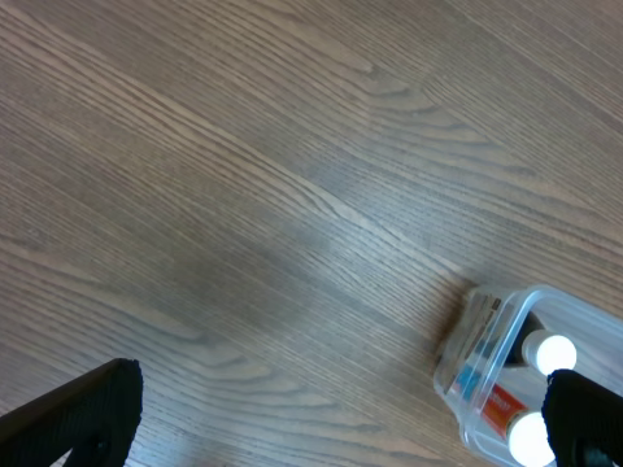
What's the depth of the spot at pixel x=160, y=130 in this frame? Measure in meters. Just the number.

0.363

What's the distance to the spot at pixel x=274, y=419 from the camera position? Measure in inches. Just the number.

14.7

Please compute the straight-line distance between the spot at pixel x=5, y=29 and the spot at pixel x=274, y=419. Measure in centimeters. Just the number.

39.1

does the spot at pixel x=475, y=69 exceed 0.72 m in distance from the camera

No.

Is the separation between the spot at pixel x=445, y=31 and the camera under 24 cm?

No.

